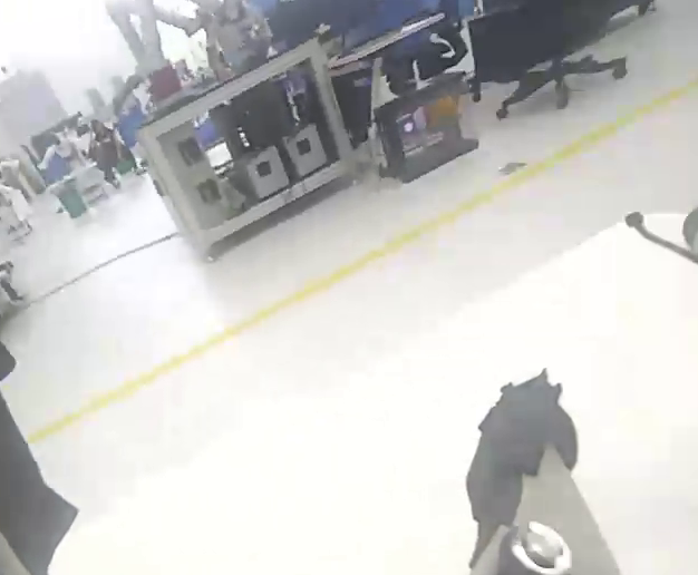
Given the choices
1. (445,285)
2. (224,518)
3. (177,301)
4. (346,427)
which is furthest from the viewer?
(177,301)

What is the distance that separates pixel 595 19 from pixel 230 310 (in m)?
2.83

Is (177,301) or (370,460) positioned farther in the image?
(177,301)

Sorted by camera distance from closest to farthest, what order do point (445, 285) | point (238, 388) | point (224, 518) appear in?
point (224, 518) < point (238, 388) < point (445, 285)

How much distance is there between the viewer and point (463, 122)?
3532mm

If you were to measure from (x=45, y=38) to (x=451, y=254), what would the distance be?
17.377 feet

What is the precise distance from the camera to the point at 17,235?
5270 mm

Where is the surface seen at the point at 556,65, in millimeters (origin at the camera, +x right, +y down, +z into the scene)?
(1171, -1272, 3579)

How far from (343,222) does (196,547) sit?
105.26 inches

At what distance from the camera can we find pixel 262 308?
248.3 centimetres

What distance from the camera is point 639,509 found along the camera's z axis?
391 mm

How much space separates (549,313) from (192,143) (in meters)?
3.02

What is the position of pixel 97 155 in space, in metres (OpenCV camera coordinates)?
(-2.687, -1.371, 5.119)

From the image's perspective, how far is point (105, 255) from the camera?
4228 mm

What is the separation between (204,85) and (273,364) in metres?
2.18

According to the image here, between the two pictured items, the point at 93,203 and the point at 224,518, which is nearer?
the point at 224,518

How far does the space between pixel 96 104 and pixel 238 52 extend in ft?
8.01

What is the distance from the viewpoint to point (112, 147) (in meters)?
5.05

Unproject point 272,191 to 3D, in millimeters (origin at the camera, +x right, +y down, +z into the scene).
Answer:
(-536, -599, 3353)

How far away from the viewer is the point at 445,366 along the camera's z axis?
23.51 inches

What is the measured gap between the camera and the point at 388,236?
8.830 feet

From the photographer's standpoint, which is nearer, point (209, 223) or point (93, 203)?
point (209, 223)

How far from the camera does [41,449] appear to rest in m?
1.99
